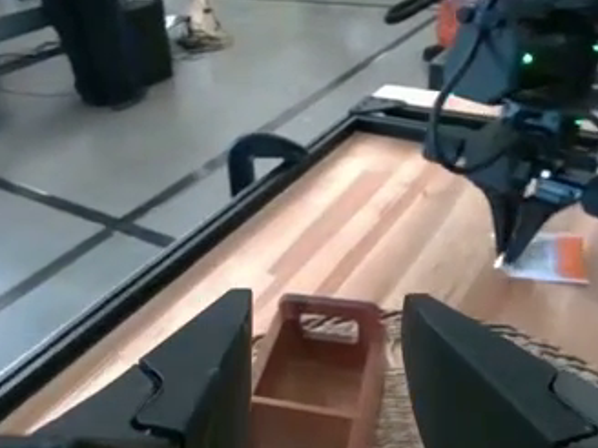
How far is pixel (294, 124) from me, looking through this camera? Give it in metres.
3.0 m.
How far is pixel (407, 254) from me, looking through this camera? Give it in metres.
0.6 m.
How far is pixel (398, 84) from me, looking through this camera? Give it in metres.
3.4 m.
